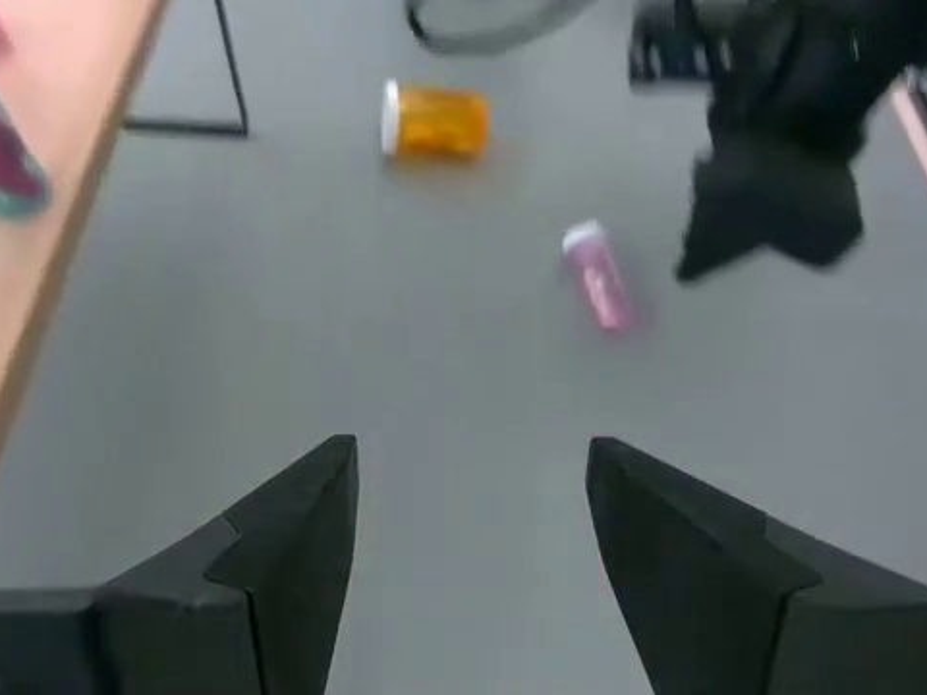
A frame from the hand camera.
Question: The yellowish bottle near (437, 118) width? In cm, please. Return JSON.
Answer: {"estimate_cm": 4.4}

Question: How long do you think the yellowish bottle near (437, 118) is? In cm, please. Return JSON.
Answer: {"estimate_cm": 7.1}

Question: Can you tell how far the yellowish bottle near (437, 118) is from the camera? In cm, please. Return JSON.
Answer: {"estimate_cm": 41.2}

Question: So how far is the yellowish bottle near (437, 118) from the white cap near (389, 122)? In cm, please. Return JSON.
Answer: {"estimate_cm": 3.2}

